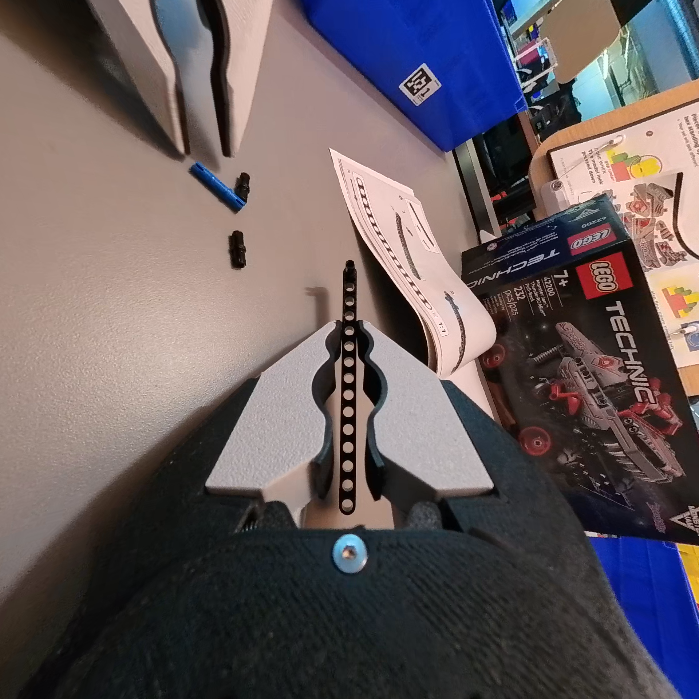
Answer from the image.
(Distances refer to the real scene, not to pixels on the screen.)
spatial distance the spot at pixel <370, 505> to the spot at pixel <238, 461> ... 10.8 centimetres
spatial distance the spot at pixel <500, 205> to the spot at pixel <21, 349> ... 92.7 centimetres
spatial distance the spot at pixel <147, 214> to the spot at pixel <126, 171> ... 1.7 centimetres
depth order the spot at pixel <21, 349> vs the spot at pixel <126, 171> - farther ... the spot at pixel <126, 171>
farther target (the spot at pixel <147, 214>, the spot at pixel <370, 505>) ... the spot at pixel <370, 505>
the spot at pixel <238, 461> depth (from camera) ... 6.9 centimetres
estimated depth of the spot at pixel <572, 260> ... 25.1 centimetres
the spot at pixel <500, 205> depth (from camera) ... 77.2 centimetres
